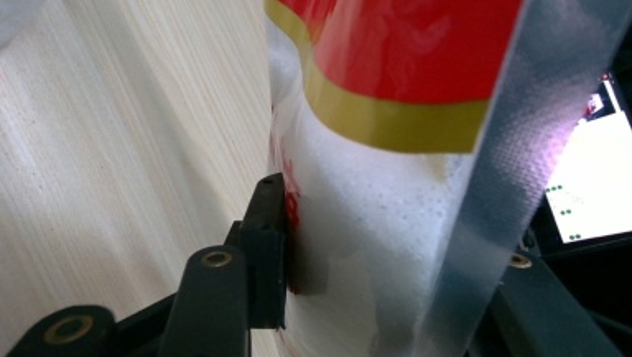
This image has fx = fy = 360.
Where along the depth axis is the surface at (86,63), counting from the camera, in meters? Maybe 0.209 m.
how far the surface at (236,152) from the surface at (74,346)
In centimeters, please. ~25.2 cm
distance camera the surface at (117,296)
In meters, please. Somewhere near 0.182 m.
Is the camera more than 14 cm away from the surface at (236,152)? yes
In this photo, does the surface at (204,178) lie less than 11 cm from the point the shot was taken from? no
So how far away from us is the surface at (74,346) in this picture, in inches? Somewhere near 2.1 in.
